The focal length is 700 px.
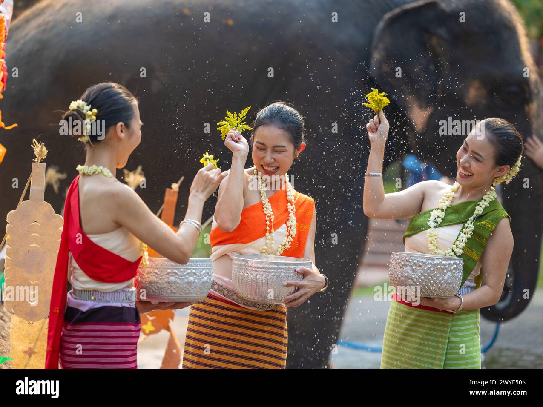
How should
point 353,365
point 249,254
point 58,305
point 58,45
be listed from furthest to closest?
point 353,365, point 58,45, point 249,254, point 58,305

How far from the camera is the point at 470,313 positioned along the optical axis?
2.42 m

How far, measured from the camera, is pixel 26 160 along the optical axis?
360 cm

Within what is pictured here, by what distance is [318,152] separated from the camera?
12.1 ft

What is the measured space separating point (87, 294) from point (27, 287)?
854mm

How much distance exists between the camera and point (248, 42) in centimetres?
371

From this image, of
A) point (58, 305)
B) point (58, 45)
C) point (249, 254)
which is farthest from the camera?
point (58, 45)

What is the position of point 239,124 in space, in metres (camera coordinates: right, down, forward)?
(-0.12, -0.29, 2.56)

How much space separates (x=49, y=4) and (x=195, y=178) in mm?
2173

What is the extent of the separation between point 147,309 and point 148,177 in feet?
5.21

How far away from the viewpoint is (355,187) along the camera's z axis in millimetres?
3733

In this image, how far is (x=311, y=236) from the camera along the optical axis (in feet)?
8.07

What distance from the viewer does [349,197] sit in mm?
3721

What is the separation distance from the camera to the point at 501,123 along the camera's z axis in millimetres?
2385

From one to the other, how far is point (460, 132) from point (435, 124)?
0.62ft

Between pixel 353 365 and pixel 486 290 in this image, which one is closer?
pixel 486 290

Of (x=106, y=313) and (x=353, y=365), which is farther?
(x=353, y=365)

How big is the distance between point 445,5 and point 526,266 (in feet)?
4.95

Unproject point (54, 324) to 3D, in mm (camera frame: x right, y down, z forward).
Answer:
(-609, 341, 1959)

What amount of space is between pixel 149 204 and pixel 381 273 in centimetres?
550

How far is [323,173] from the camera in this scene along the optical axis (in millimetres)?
3691

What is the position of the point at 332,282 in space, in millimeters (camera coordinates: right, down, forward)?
(327, 422, 3719)

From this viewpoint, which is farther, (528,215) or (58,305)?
(528,215)
